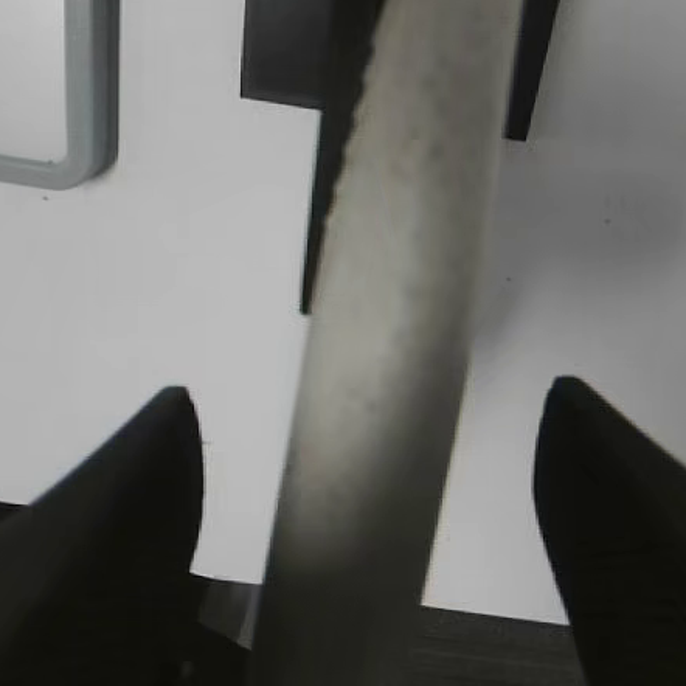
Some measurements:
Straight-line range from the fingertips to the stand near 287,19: 0.119 m.
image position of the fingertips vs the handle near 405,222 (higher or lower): Lower.
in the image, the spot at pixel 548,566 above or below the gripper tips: Below.
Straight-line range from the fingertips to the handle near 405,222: 0.056 m.
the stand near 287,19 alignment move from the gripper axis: Left by 0.019 m / up by 0.055 m.
